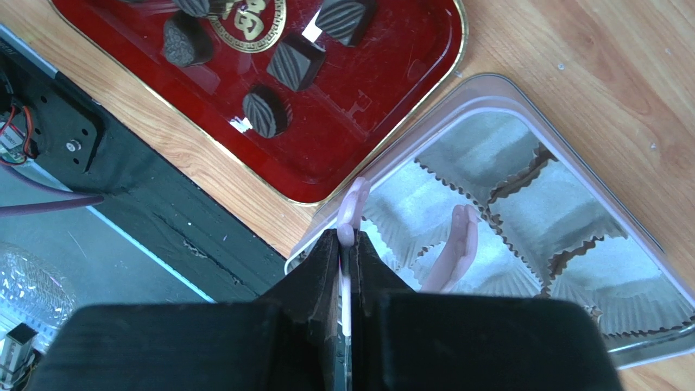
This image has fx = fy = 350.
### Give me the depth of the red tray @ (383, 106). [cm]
22.0 centimeters

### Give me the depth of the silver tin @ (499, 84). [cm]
18.0 centimeters

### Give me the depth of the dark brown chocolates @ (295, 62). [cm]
20.5 centimeters

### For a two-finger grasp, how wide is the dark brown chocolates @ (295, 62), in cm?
2.7 centimeters

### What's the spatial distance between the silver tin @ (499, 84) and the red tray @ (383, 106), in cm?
6.8 centimeters

